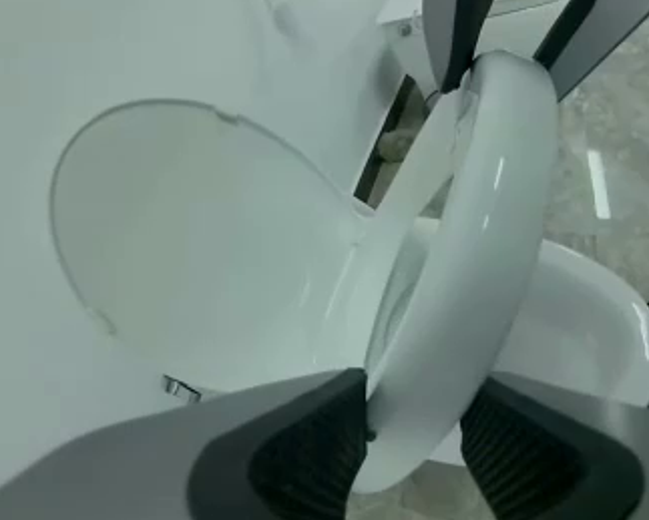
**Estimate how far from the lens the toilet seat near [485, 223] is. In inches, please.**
Around 2.8 inches

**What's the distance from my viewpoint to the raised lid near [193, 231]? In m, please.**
Around 0.380 meters

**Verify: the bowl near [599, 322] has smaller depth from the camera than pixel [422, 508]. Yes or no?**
Yes

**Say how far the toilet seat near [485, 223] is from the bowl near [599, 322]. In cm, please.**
Around 40.1 centimeters

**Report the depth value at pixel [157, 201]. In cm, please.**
Around 35.0 centimeters

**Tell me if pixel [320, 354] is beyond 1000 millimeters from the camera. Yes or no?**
No

